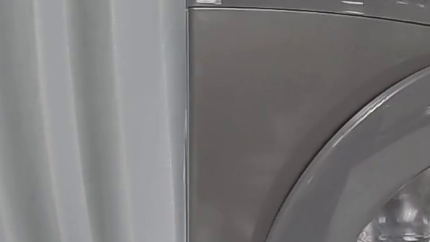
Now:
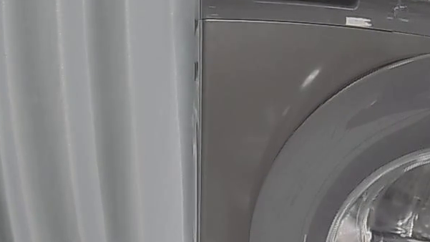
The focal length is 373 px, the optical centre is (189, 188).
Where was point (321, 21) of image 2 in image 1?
[347, 10]
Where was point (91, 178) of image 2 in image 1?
[74, 193]
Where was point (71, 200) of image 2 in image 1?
[54, 217]
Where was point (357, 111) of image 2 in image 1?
[395, 131]
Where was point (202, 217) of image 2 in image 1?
out of view
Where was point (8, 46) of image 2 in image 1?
out of view
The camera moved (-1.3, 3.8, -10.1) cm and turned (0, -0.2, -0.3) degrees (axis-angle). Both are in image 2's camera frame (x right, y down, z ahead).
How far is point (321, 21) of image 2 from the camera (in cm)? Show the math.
In image 1: (347, 10)
Lens distortion: too large to triangulate
Depth ≈ 37.2 cm
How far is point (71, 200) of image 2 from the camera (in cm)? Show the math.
In image 1: (54, 217)
Lens distortion: too large to triangulate
Depth ≈ 104.1 cm
